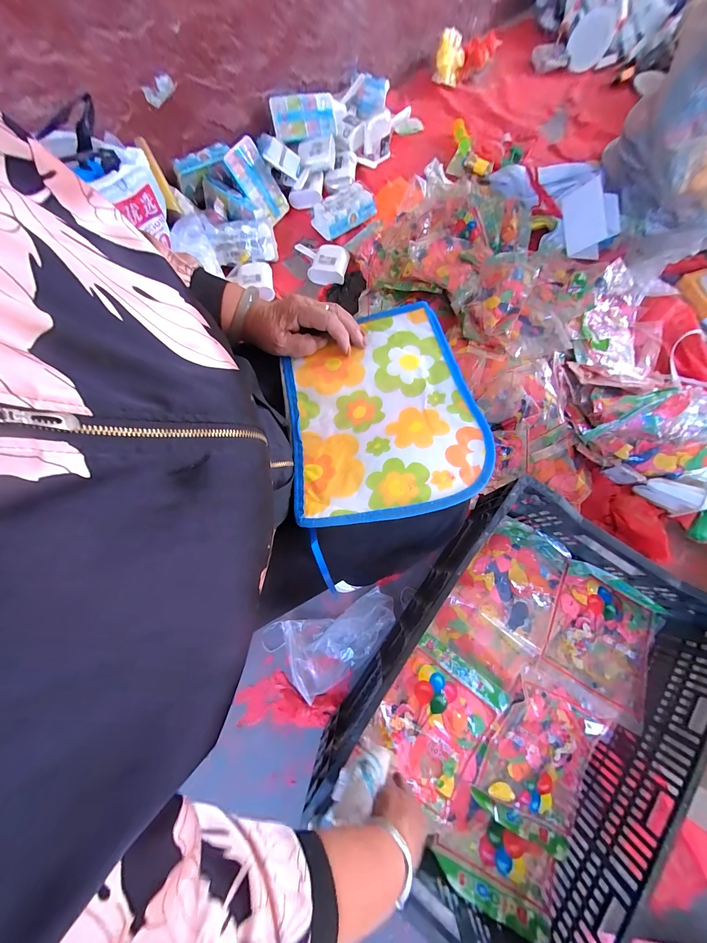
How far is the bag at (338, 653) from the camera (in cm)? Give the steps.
Endpoints: (286, 661), (394, 621)
Physical size: about 24.0 cm
Apparent size = sqrt((394 - 286)^2 + (661 - 621)^2) = 115 px
Focal length: about 320 px
Distance from the camera = focal length * physical size / apparent size = 320 * 24.0 / 115 = 66.8 cm
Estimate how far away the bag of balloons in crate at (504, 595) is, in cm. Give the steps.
Endpoints: (462, 573), (547, 636)
Physical size: about 20.1 cm
Apparent size = sqrt((547 - 462)^2 + (636 - 573)^2) = 106 px
Distance from the camera = focal length * physical size / apparent size = 320 * 20.1 / 106 = 60.7 cm
